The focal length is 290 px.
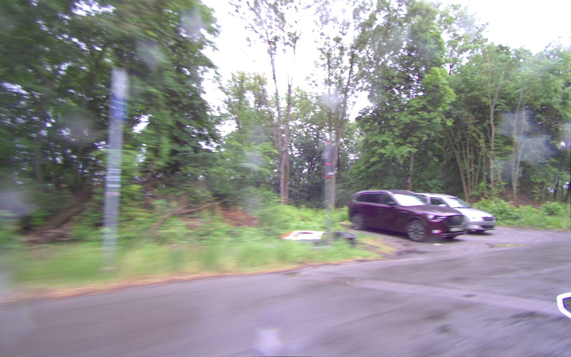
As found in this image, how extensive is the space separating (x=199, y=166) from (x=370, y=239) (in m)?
9.68

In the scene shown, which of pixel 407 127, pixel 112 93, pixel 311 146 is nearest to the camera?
pixel 112 93

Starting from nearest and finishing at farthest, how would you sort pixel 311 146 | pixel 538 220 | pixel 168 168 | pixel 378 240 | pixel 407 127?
pixel 378 240 < pixel 538 220 < pixel 168 168 < pixel 407 127 < pixel 311 146

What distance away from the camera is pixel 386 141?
23721mm

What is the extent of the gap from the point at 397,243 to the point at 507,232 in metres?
5.86

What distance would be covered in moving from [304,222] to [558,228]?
12.0 metres

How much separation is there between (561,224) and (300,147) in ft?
92.2

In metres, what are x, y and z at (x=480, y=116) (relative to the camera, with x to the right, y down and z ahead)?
(17.10, -5.44, 26.01)

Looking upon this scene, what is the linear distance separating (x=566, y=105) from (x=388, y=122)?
596 inches

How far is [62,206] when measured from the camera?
11480 mm

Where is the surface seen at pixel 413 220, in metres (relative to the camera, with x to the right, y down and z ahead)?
(4.35, 1.32, 10.13)

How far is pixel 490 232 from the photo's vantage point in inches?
476

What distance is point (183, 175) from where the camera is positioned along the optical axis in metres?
15.7

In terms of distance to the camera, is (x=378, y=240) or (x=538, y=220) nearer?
(x=378, y=240)

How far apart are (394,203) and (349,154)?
2958 cm

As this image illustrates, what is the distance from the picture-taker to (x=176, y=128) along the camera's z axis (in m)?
15.9

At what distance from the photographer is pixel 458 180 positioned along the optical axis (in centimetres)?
3044

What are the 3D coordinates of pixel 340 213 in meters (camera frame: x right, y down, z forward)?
(3.01, 1.77, 16.64)

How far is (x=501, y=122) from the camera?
81.2 feet

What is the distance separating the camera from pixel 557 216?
14944mm

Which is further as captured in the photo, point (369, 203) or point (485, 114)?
point (485, 114)

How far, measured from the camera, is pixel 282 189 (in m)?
26.0
